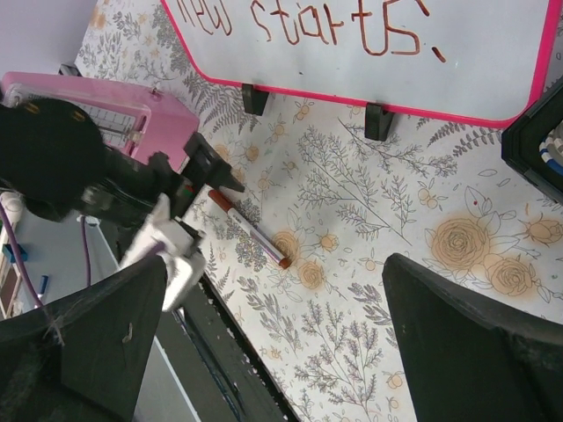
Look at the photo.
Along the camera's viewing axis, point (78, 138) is 8.3 in out.
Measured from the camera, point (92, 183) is 8.5 in away.
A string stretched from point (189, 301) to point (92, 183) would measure 11.9 in.
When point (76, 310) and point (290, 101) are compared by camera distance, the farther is point (290, 101).
